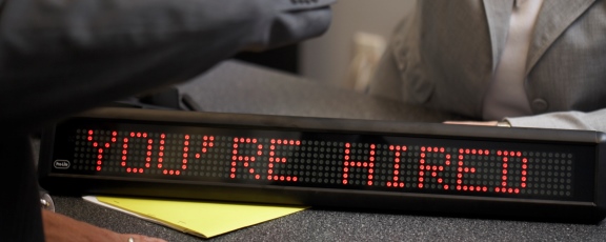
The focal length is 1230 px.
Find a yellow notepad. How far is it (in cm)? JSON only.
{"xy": [198, 215], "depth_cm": 146.0}
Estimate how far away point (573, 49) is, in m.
1.73
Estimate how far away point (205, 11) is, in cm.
102.6
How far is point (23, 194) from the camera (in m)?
1.16
